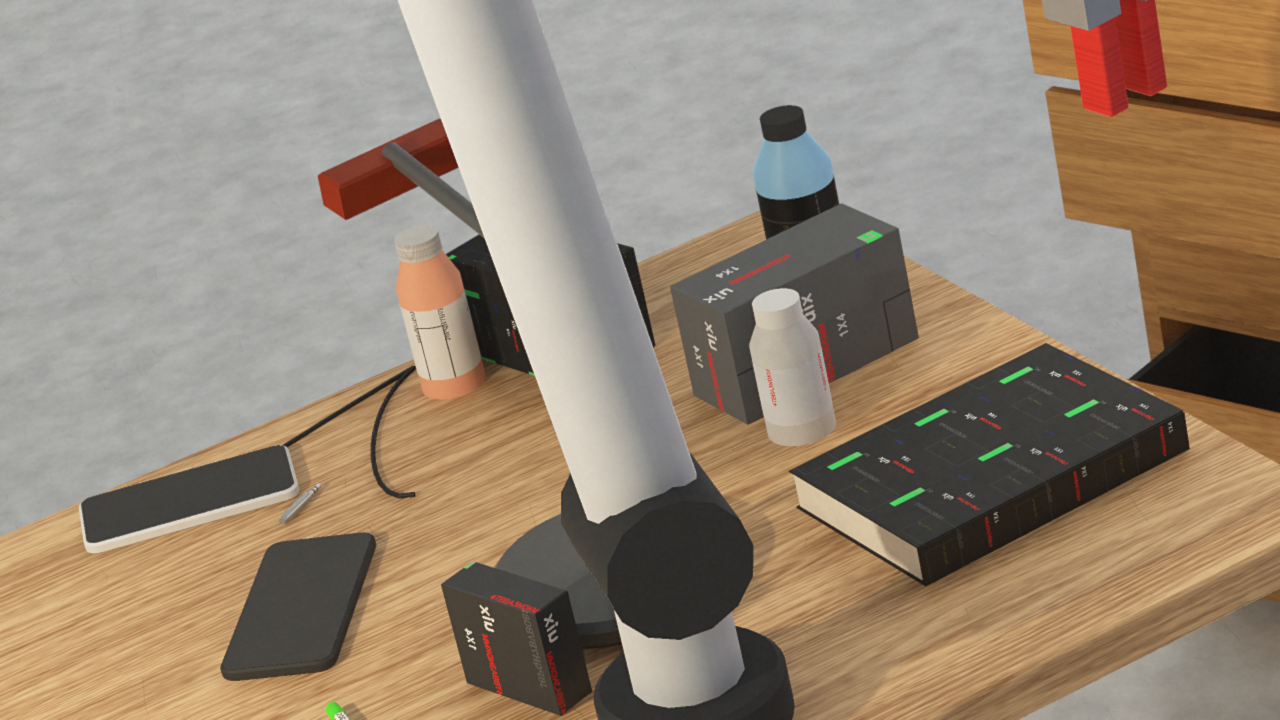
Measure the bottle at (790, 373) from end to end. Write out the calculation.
Physical size ≈ 10.1 cm
Opposite edges: (774, 290), (804, 444)
Apparent size = √((804 − 774)² + (444 − 290)²) = 157 px
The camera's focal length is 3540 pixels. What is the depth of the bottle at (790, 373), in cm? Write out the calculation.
Depth = focal length × physical size ÷ apparent size = 3540 × 10.1 ÷ 157 = 227.7 cm
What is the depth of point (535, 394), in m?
2.376
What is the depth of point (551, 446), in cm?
230.7
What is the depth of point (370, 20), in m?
5.260
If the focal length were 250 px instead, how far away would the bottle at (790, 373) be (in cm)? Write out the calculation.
Depth = focal length × physical size ÷ apparent size = 250 × 10.1 ÷ 157 = 16.1 cm
